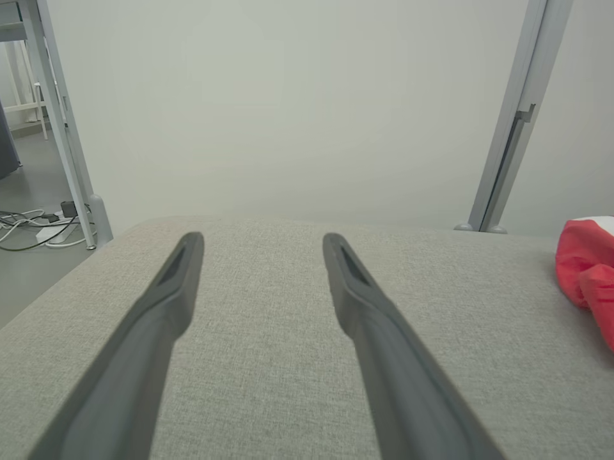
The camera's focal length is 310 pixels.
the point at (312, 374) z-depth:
23.1 cm.
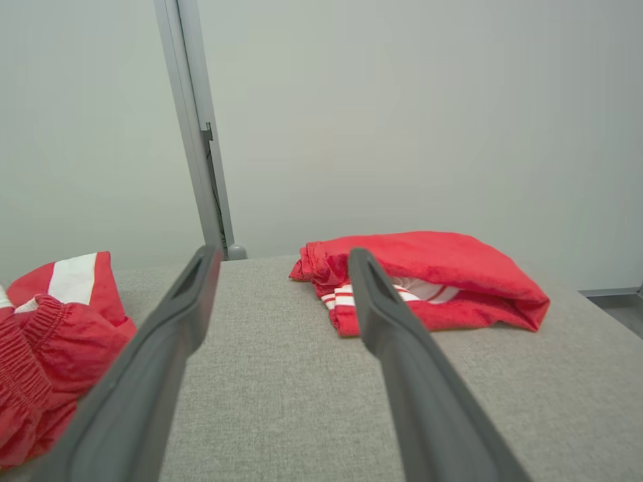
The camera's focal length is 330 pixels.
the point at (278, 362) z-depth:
25.0 cm.
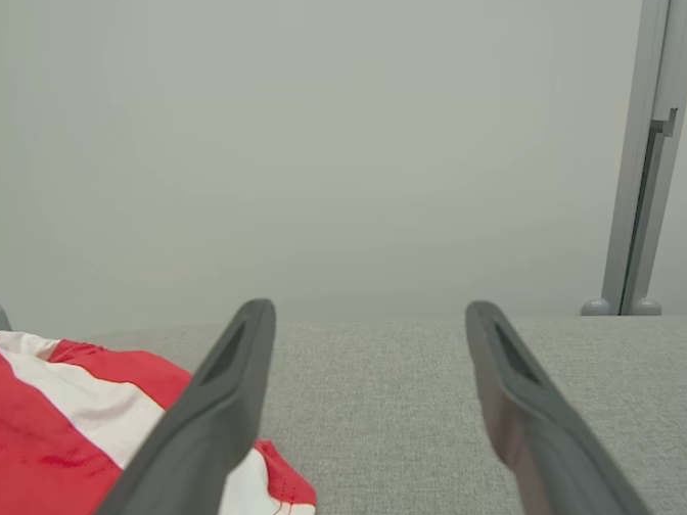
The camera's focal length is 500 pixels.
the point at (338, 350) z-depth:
39.5 cm.
